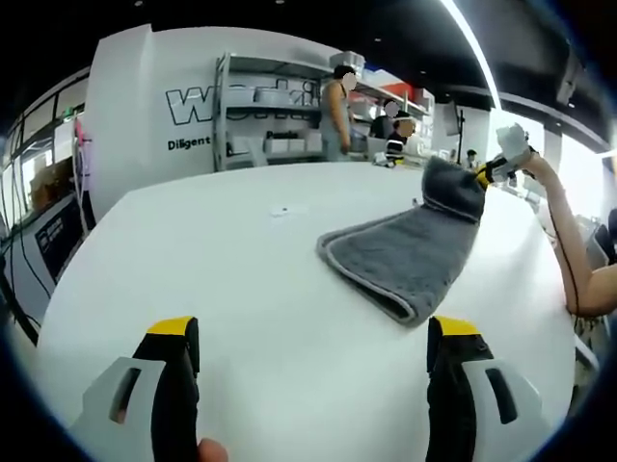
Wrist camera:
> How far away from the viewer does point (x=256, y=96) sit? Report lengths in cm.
198.4 cm.
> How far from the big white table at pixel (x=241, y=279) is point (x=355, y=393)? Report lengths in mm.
161 mm.
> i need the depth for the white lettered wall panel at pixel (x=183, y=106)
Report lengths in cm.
169.8 cm.
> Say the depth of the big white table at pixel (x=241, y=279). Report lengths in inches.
8.3 in.
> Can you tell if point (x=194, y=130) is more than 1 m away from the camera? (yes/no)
Yes.
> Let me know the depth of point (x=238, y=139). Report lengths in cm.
206.6 cm.
